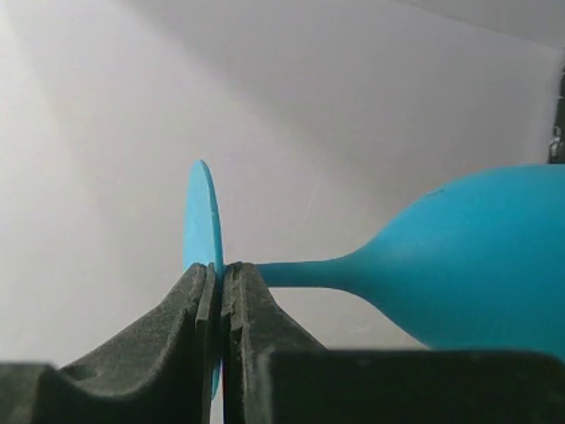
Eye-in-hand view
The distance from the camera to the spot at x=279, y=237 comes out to 29.9 inches.
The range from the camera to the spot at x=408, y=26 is 32.0 inches.
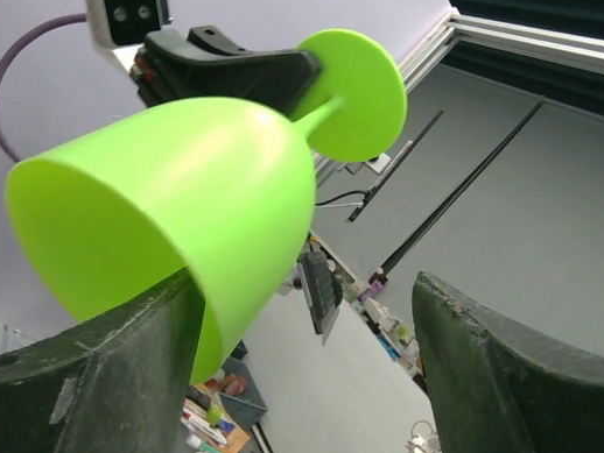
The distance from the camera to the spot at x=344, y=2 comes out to 28.0 inches.
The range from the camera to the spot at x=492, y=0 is 102.0 inches.
